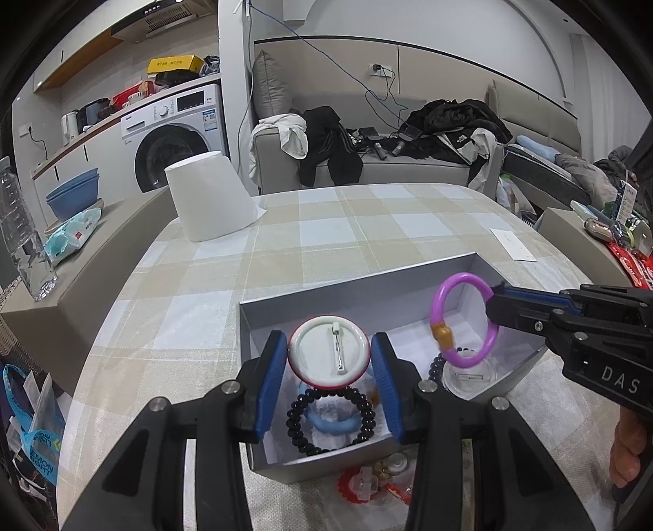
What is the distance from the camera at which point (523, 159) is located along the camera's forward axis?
1.331 m

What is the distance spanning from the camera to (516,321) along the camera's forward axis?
107 millimetres

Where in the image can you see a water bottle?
(25, 245)

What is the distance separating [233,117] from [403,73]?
1.256m

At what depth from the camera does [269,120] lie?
3.132ft

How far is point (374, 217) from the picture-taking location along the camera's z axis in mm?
371

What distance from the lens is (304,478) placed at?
0.104 meters

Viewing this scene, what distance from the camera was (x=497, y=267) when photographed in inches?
10.39

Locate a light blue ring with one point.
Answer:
(327, 427)

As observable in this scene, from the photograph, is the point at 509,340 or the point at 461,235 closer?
the point at 509,340

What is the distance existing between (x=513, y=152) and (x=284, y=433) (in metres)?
2.280

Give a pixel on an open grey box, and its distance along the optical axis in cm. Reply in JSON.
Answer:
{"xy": [359, 294], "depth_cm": 16.5}

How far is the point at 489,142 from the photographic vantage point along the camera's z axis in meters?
0.970

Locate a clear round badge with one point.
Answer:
(469, 378)

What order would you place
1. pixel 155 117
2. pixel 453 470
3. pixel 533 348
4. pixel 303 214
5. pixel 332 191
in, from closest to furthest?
pixel 453 470
pixel 533 348
pixel 303 214
pixel 332 191
pixel 155 117

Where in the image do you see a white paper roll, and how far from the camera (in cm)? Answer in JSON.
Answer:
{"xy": [212, 200], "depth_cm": 31.8}

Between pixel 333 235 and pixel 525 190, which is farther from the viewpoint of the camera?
pixel 525 190

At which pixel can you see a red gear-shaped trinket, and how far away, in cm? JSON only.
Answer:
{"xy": [347, 486], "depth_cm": 10.4}

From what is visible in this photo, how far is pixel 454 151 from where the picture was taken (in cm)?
110.1

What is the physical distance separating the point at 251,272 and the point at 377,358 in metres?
0.204

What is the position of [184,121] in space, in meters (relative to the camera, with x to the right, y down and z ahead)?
(-0.700, -0.771, 0.908)

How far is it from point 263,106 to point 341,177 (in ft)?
2.018

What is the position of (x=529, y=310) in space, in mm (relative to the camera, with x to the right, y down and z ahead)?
(109, 17, 102)
